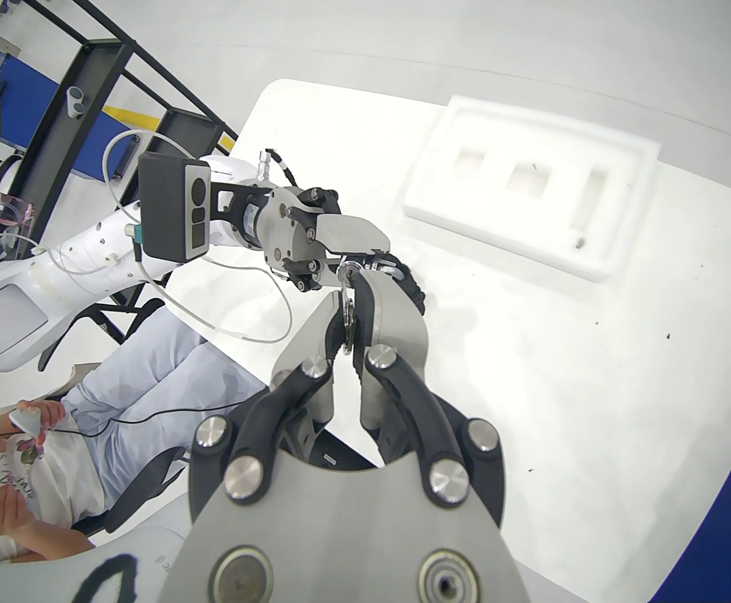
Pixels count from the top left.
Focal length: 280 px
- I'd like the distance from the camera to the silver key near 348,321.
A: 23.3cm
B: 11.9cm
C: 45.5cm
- B
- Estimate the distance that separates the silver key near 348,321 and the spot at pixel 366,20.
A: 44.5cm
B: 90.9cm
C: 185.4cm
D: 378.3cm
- C
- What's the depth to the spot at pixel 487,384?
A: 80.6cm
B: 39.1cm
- B
